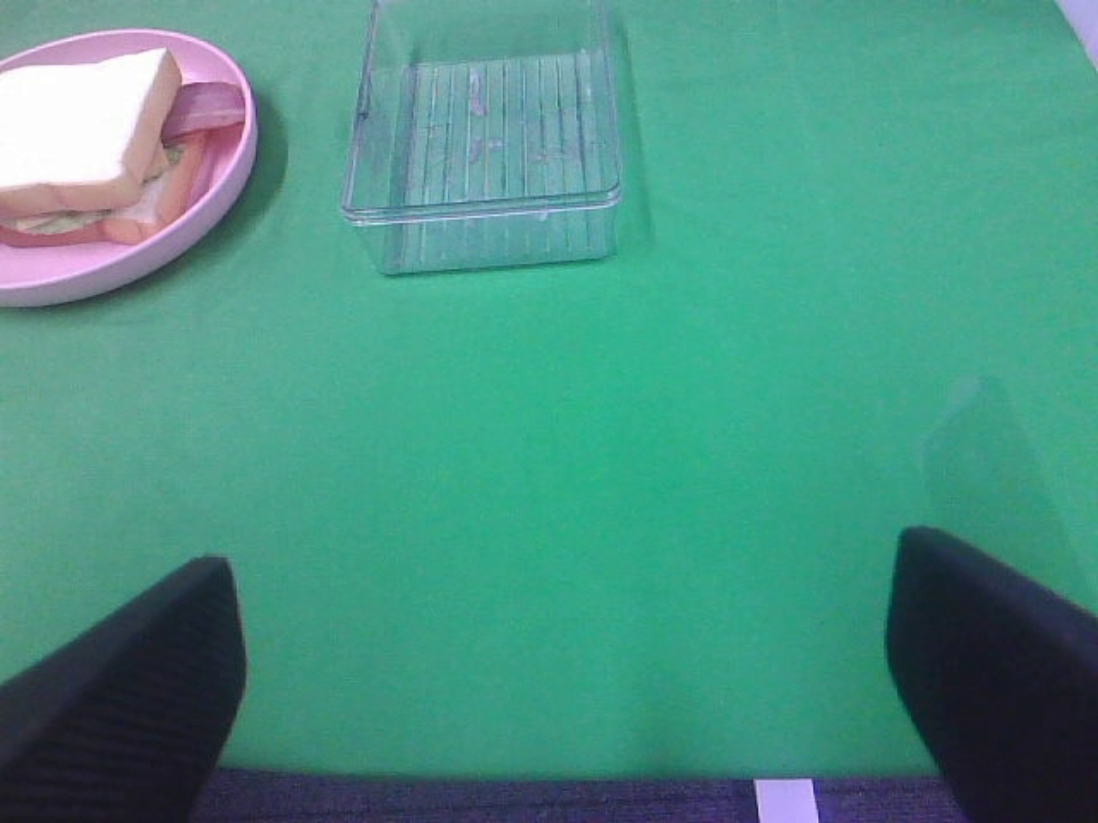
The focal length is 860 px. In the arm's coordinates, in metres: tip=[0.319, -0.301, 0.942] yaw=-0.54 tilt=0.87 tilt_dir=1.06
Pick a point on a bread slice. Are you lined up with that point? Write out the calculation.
Bread slice: pixel (81, 124)
Where the gripper would land if it went straight down: (554, 757)
Gap right in the picture: about -0.244 m
Gap up in the picture: about 0.305 m
Picture right, in the arm's axes = (cos(yaw), sin(yaw)) = (cos(-0.54), sin(-0.54)) = (0.858, -0.514)
Picture up, in the arm's axes = (-sin(yaw), cos(yaw)) = (0.514, 0.858)
Move = gap right * picture right + gap up * picture up = -0.244 * (0.858, -0.514) + 0.305 * (0.514, 0.858) = (-0.053, 0.387) m
New position = tip + move = (0.319, -0.301) + (-0.053, 0.387) = (0.266, 0.086) m
Distance to move = sqrt((-0.053)^2 + 0.387^2) = 0.391 m
Lined up (within 0.02 m)? 0.391 >= 0.02, so no
